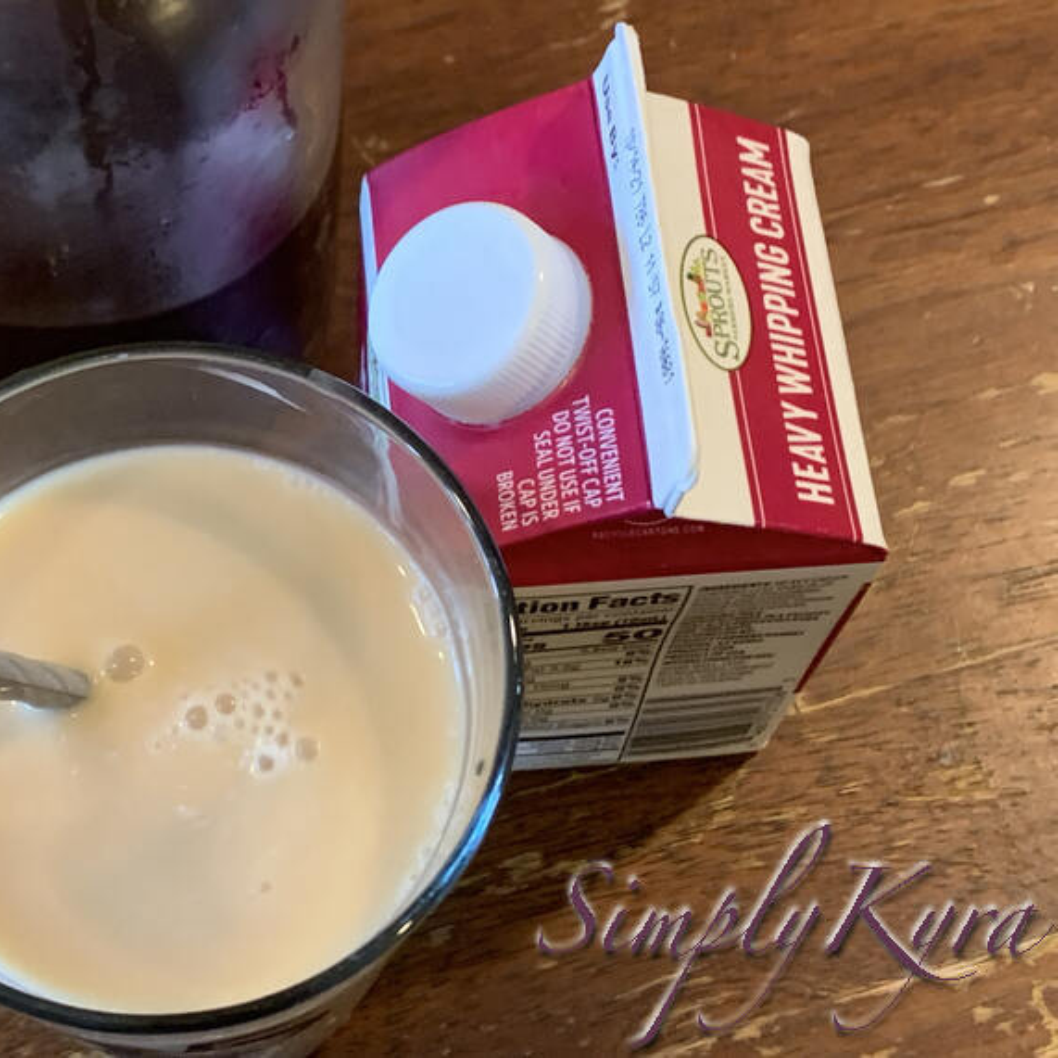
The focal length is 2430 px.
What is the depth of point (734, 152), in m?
0.367
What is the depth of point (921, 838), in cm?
39.4
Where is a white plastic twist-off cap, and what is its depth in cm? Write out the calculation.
Position in the image: (478, 312)
Opposite edges: (369, 345), (588, 280)
Size in the image = √((588 - 369)² + (345 - 280)²) = 228 px
True size ≈ 3.3 cm
Distance from the camera = focal length · true size / size in the image = 2430 · 3.3 / 228 = 35.2 cm
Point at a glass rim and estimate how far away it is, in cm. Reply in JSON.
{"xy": [238, 1008], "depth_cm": 31.0}
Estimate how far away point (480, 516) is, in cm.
33.8
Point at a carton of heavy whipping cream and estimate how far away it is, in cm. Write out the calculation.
Position in the image: (634, 404)
Opposite edges: (545, 99), (729, 749)
Size in the image = √((729 - 545)² + (749 - 99)²) = 676 px
True size ≈ 9.8 cm
Distance from the camera = focal length · true size / size in the image = 2430 · 9.8 / 676 = 35.2 cm
